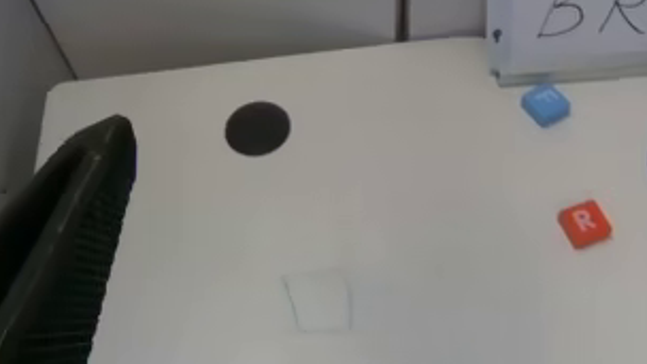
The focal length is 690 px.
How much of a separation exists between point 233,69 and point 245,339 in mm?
261

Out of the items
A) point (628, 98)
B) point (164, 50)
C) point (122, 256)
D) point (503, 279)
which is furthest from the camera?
point (164, 50)

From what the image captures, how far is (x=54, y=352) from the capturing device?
8.9 centimetres

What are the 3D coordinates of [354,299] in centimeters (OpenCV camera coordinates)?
(2.4, 8.9, 52.6)

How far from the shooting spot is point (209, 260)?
553 mm

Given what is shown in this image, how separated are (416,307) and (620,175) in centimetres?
20.6

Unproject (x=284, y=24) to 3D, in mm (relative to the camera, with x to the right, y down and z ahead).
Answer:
(-37, -147, 640)

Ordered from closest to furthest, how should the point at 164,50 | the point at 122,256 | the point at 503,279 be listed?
the point at 503,279, the point at 122,256, the point at 164,50

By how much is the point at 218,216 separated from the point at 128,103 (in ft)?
0.505

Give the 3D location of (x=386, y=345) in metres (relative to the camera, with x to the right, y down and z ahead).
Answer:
(0.046, 0.120, 0.505)

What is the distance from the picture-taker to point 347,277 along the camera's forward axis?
0.536m

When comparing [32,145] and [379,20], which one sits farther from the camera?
[32,145]

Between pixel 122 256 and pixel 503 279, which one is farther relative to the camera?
pixel 122 256

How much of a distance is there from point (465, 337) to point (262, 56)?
13.29 inches

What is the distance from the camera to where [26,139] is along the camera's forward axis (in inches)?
27.10

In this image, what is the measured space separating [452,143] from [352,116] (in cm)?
9.2

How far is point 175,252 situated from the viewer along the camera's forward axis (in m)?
0.558

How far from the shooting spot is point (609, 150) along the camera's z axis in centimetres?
57.5

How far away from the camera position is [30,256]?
90 mm

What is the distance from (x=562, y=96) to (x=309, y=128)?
220mm

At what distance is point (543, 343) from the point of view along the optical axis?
1.632 ft

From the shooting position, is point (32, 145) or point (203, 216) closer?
point (203, 216)

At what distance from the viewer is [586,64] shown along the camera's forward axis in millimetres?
599
